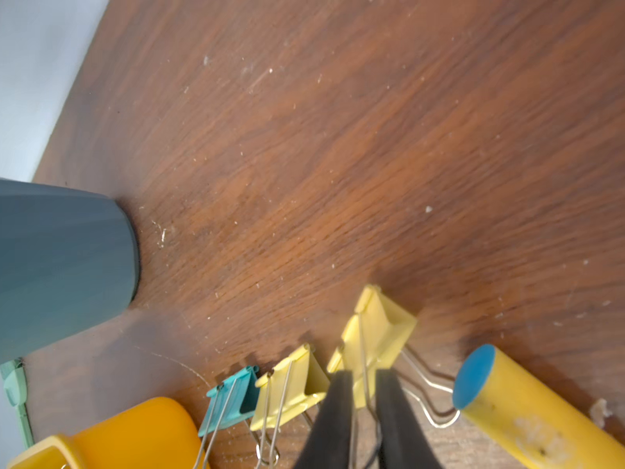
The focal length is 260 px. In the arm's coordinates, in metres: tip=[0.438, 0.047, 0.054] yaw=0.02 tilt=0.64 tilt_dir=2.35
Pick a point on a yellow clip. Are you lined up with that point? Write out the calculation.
Yellow clip: at (388, 323)
Where the gripper would land, going straight down: (372, 366)
Gap right in the picture ~ 0.006 m
Gap up in the picture ~ 0.018 m
Picture right, in the arm's axes = (cos(yaw), sin(yaw)) = (cos(0.02), sin(0.02)) = (1.000, 0.020)
Picture up, in the arm's axes = (-sin(yaw), cos(yaw)) = (-0.020, 1.000)
Move = gap right * picture right + gap up * picture up = 0.006 * (1.000, 0.020) + 0.018 * (-0.020, 1.000) = (0.006, 0.018) m
New position = tip + move = (0.438, 0.047) + (0.006, 0.018) = (0.444, 0.065) m
Length of the move = sqrt(0.006**2 + 0.018**2) = 0.019 m
Lined up (within 0.02 m)? 0.019 < 0.02, so yes
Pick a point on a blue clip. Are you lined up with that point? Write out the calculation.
Blue clip: at (244, 394)
Where the gripper would land, going straight down: (372, 366)
Gap right in the picture ~ -0.086 m
Gap up in the picture ~ -0.038 m
Picture right, in the arm's axes = (cos(yaw), sin(yaw)) = (cos(0.02), sin(0.02)) = (1.000, 0.020)
Picture up, in the arm's axes = (-sin(yaw), cos(yaw)) = (-0.020, 1.000)
Move = gap right * picture right + gap up * picture up = -0.086 * (1.000, 0.020) + (-0.038) * (-0.020, 1.000) = (-0.085, -0.040) m
New position = tip + move = (0.438, 0.047) + (-0.085, -0.040) = (0.353, 0.007) m
Length of the move = sqrt((-0.085)**2 + (-0.040)**2) = 0.094 m
Lined up (within 0.02 m)? 0.094 >= 0.02, so no
